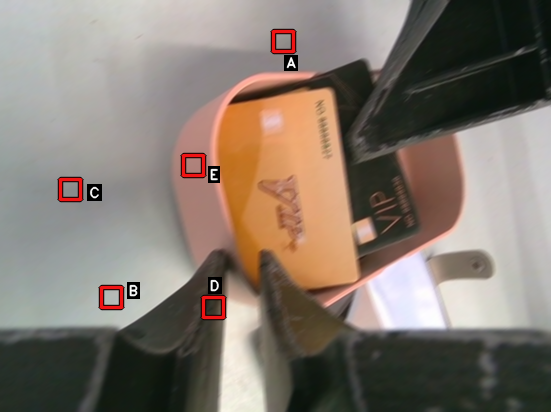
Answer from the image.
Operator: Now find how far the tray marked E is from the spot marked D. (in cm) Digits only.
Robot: 7.2
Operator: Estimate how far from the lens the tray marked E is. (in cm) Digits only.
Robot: 14.9
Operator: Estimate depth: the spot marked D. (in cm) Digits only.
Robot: 9.1
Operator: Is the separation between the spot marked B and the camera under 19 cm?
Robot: Yes.
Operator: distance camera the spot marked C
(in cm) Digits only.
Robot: 14.4
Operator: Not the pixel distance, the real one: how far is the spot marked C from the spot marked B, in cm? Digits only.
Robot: 4.5
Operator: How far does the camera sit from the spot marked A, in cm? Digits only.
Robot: 22.9
